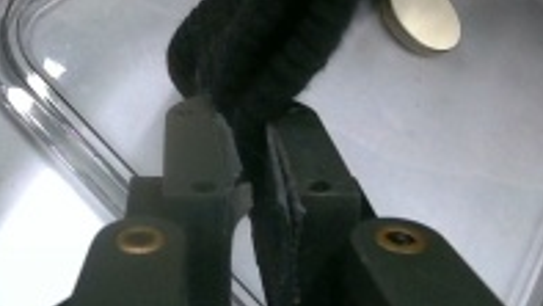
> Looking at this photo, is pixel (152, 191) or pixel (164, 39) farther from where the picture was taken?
Pixel (164, 39).
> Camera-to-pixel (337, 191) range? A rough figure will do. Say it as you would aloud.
Eight centimetres.
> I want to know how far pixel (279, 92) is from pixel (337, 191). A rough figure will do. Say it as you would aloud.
Two centimetres.
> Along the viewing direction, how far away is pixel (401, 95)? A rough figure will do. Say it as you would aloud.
Twenty-three centimetres.
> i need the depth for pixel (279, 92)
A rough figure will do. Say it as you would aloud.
Ten centimetres.
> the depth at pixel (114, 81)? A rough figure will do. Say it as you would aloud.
Eighteen centimetres.
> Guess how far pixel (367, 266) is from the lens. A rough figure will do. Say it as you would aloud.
Seven centimetres.
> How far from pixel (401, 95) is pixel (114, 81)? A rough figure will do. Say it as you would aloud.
Eleven centimetres.
